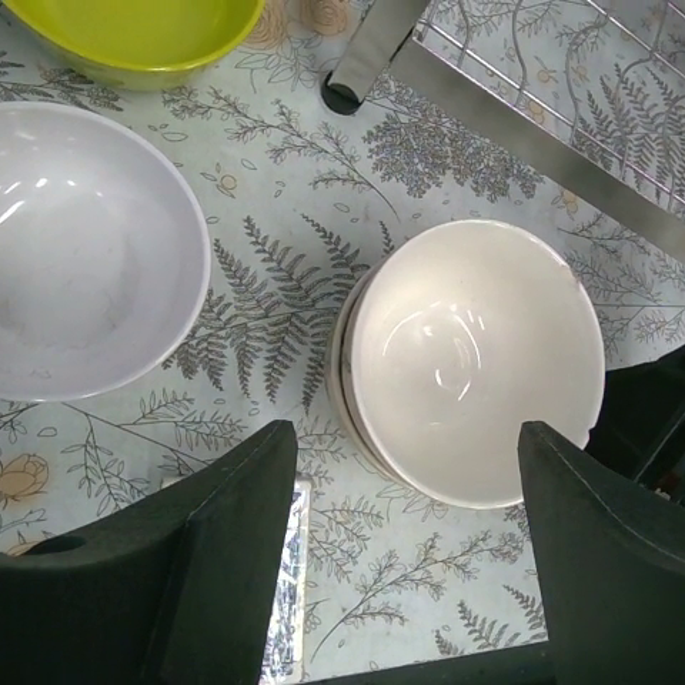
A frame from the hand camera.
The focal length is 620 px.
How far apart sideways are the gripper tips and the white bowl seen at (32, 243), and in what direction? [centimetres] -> left 15.9cm
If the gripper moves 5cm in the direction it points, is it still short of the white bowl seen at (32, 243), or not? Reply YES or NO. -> YES
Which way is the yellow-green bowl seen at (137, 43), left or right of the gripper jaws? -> left
